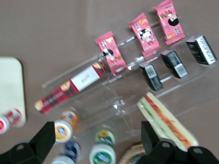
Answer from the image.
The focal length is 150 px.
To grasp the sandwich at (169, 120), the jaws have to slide right.
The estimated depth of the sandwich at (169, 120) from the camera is 32.2 cm.
